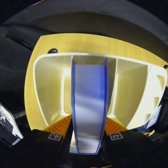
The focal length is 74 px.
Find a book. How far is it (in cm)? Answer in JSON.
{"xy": [89, 102], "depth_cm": 8.9}
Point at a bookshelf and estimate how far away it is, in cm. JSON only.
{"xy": [48, 88], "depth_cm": 18.8}
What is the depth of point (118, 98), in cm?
28.1
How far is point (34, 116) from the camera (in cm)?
28.9
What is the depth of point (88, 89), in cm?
9.0
